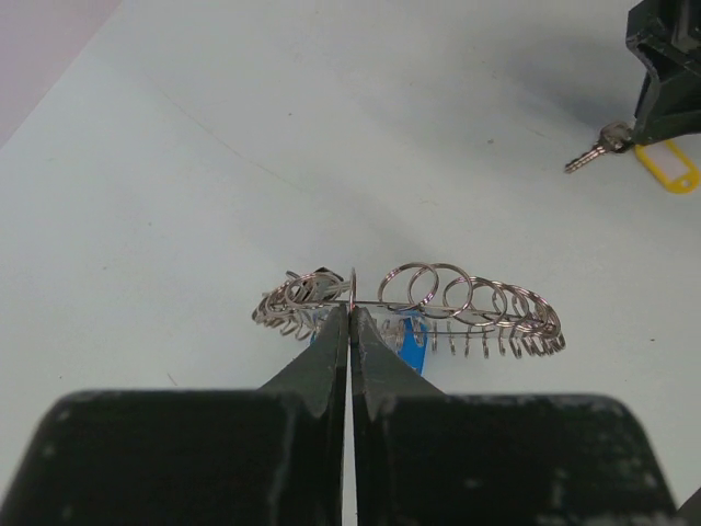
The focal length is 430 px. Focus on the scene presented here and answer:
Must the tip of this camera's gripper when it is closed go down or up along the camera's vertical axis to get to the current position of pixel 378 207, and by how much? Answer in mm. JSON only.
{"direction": "up", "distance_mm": 66}

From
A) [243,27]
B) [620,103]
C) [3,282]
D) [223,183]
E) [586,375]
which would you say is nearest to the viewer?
[586,375]

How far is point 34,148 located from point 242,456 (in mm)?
607

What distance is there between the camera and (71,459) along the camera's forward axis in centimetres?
3.2

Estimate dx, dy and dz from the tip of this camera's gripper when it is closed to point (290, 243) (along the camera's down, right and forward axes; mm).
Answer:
(-37, -53, 220)

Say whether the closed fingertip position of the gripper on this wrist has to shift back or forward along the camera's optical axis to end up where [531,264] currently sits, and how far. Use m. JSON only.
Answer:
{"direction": "forward", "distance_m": 0.160}

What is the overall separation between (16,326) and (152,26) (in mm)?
356

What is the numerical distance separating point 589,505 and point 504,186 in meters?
0.321

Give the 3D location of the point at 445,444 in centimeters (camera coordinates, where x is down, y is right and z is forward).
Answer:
(1.3, 0.7, 3.2)

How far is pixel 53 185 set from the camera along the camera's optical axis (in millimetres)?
471

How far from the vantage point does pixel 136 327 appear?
0.400 meters

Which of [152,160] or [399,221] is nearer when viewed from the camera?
[399,221]

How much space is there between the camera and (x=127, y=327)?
0.403 m

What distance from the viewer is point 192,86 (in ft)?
1.439

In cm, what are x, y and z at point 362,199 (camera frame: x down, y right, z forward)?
(-5.5, 0.6, 35.8)

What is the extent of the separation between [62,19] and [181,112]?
19.3cm

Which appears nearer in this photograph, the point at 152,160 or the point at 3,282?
the point at 152,160

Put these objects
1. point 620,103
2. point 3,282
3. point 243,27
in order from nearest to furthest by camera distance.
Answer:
point 620,103 → point 243,27 → point 3,282

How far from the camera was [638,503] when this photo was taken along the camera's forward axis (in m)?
0.030

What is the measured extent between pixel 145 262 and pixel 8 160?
0.257 meters

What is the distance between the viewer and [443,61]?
362 millimetres

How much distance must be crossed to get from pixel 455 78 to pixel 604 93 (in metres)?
0.113

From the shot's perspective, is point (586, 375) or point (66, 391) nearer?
point (586, 375)

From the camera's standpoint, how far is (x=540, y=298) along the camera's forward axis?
297 millimetres

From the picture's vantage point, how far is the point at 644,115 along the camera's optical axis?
263mm

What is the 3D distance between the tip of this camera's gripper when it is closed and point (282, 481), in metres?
0.115

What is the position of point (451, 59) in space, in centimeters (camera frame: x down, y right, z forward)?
(-17.5, 8.2, 35.9)
